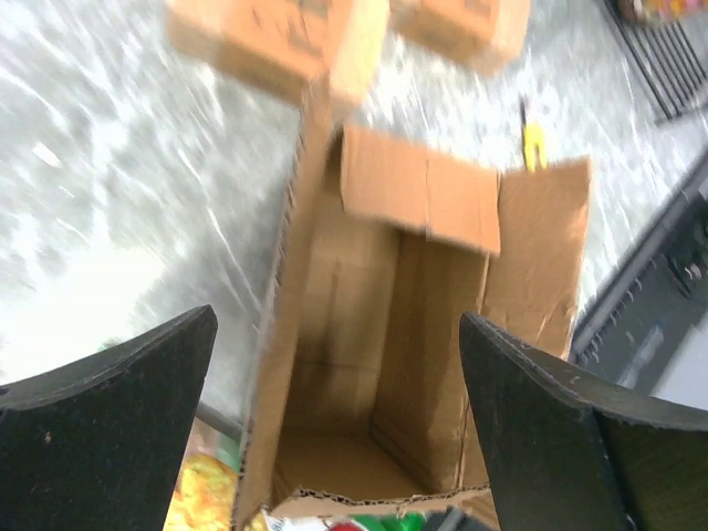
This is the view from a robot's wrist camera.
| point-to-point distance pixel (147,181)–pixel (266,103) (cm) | 11.3 |
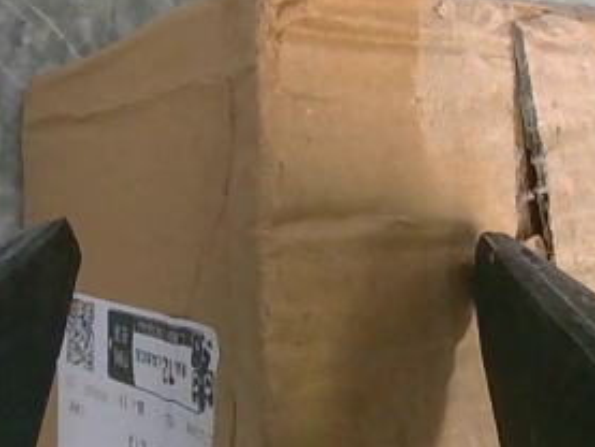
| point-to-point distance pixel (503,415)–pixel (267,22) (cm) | 7.1 |
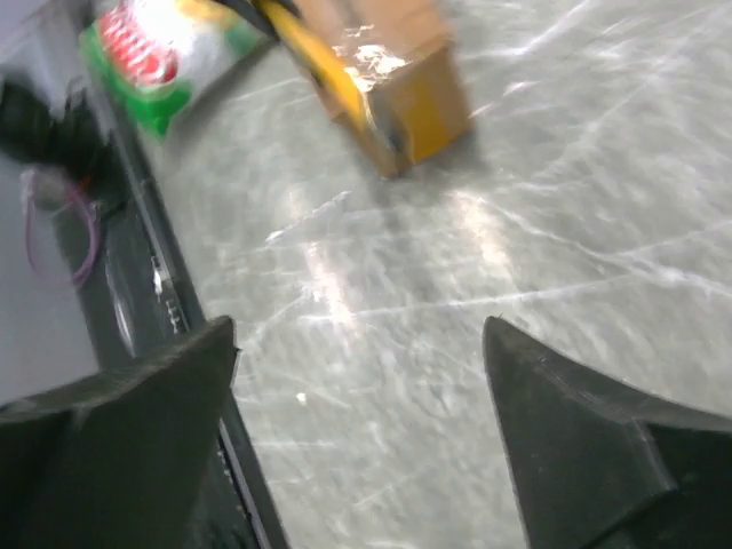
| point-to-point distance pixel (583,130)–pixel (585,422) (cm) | 42.3 |
